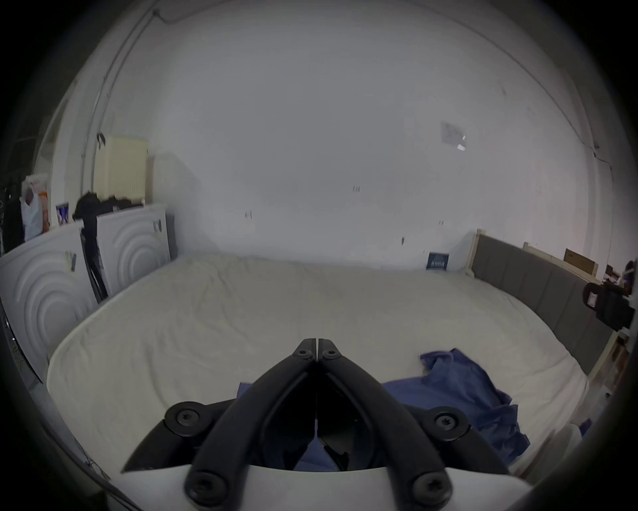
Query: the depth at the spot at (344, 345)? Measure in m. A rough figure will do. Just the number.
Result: 0.48
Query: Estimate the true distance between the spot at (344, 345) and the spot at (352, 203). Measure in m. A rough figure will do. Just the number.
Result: 0.83
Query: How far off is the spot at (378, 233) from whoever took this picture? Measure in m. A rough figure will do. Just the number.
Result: 1.13
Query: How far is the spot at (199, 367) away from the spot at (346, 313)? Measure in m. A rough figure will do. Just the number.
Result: 0.48
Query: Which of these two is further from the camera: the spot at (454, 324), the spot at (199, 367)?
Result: spot at (454, 324)
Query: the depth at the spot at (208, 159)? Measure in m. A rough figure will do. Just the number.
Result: 1.01
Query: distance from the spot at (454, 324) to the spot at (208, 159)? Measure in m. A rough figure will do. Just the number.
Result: 1.59
